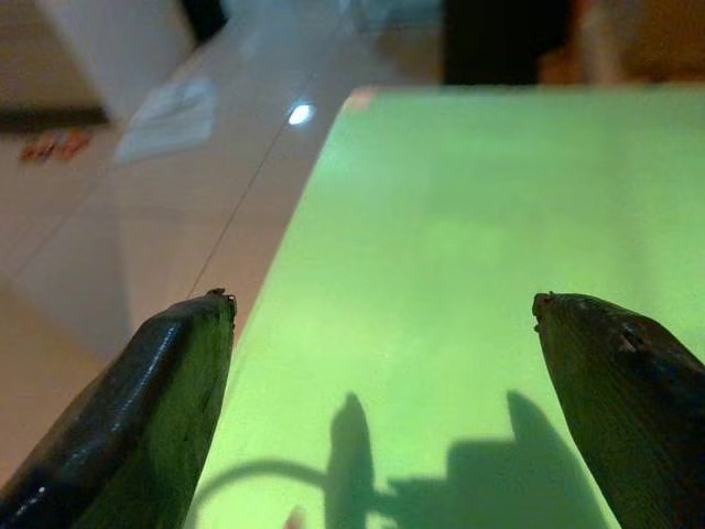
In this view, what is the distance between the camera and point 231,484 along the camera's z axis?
19.7 cm

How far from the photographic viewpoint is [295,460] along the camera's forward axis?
199 mm

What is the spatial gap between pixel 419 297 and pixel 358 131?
0.177 m

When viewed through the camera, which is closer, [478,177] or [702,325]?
[702,325]

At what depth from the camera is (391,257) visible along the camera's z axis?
27.0cm

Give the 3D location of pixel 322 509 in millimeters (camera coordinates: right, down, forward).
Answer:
(-13, 103, 183)

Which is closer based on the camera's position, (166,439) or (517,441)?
(166,439)

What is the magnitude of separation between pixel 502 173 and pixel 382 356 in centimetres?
15.8

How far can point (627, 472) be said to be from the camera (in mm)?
70

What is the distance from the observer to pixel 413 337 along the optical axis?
22.9 centimetres

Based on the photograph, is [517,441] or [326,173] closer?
[517,441]

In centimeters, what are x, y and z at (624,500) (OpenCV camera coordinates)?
(4.4, 3.9, 7.2)

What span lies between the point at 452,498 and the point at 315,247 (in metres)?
0.165

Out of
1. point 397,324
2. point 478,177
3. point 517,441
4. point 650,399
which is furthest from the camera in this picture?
point 478,177

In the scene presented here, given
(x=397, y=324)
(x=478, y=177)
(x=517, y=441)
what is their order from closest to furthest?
(x=517, y=441)
(x=397, y=324)
(x=478, y=177)

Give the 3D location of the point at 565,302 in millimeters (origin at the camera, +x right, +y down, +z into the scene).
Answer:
(43, 8, 90)

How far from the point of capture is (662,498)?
2.49 inches

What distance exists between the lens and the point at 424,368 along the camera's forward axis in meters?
0.217

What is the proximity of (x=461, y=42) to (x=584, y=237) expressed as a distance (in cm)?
77.9

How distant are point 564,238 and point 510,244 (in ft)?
0.100

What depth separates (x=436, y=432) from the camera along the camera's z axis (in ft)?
0.642

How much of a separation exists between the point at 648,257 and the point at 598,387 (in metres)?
0.202

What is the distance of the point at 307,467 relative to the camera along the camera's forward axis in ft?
0.642
